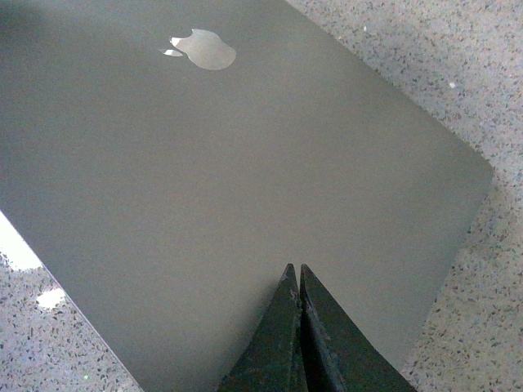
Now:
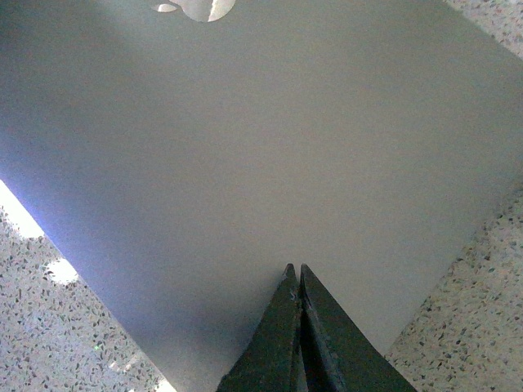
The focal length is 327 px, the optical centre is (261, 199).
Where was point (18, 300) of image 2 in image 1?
[29, 338]
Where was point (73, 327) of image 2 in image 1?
[80, 362]
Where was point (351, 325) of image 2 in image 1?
on the gripper
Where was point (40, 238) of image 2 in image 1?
[52, 282]
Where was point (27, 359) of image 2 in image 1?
out of view
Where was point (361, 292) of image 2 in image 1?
hidden
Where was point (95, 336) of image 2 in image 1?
[99, 370]
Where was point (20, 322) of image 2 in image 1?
[30, 358]
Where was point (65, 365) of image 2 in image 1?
out of view
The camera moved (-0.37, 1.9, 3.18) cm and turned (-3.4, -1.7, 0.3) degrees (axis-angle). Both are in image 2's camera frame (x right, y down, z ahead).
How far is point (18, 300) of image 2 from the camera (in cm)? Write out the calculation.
In image 1: (29, 338)
Lens distortion: small
Corrected for the turn = (29, 338) rotated by (3.4, 1.7, -0.3) degrees = (49, 314)
Shift in x = 49 - 18 = 31 px
Pixels from centre = 49 - 261 = -212 px
Depth = (focal length * move right - pixels from centre * move ahead) / shift = (327 * (-0.37) - (-212) * 3.18) / 31 = (-120.99 - (-674.16)) / 31 = 553.17 / 31 = 17.8 cm
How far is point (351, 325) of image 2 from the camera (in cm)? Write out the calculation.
In image 1: it moves with the camera, so can't triangulate
Depth by eye ≈ 7.4 cm
